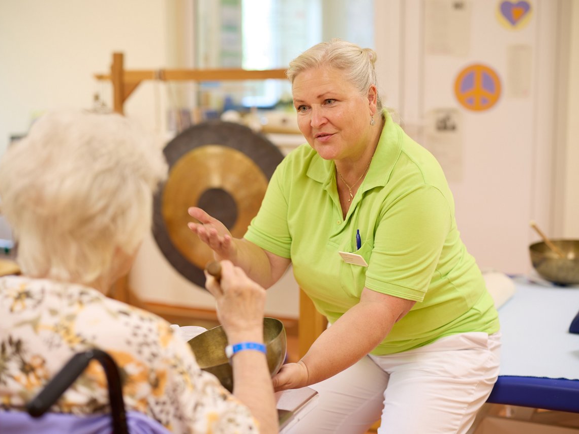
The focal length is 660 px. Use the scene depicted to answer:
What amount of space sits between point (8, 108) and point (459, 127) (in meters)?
2.81

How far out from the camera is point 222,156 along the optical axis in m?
3.30

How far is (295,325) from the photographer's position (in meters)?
3.40

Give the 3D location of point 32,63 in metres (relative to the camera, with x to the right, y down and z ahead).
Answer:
(-1.58, -0.94, 4.08)

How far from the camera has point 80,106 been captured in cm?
400

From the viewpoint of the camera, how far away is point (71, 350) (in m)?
0.84

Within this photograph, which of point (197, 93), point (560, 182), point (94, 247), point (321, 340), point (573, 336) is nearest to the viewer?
point (94, 247)

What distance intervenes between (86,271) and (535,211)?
275cm

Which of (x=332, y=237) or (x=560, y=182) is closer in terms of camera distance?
(x=332, y=237)

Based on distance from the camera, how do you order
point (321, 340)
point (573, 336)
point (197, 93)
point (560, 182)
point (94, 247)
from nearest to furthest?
point (94, 247) → point (321, 340) → point (573, 336) → point (560, 182) → point (197, 93)

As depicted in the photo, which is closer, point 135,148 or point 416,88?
point 135,148

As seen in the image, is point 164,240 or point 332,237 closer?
point 332,237

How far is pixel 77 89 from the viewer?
3939mm

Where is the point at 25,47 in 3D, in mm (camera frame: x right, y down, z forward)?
(-1625, -1042, 4087)

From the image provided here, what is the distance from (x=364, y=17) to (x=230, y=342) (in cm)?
275

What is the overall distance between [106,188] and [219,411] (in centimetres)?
33

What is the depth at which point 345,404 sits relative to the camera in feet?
5.14

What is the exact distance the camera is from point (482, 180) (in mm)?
3271

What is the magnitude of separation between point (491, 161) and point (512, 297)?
120cm

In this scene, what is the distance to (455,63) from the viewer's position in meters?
3.22

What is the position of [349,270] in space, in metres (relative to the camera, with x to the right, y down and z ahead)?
(0.13, 0.12, 1.47)

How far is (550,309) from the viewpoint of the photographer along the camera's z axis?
2.07 metres

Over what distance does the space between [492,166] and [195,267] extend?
62.0 inches
